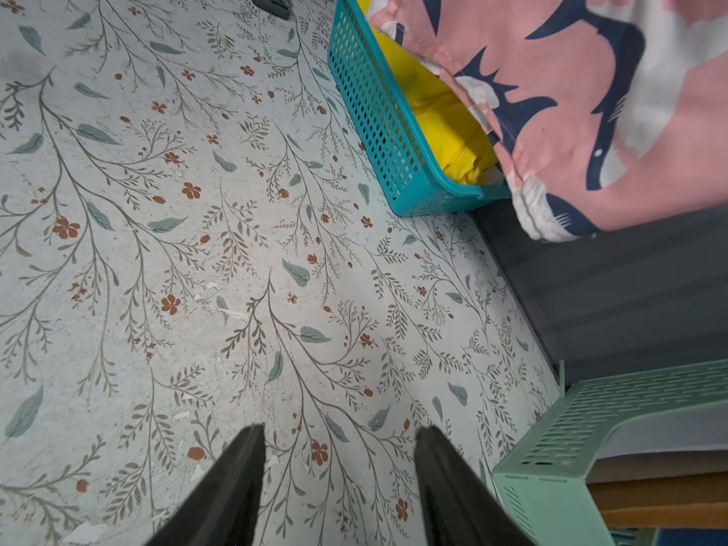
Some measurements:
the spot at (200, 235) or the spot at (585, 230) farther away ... spot at (200, 235)
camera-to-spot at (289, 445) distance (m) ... 0.25
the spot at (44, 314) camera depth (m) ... 0.19
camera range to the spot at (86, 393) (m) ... 0.19
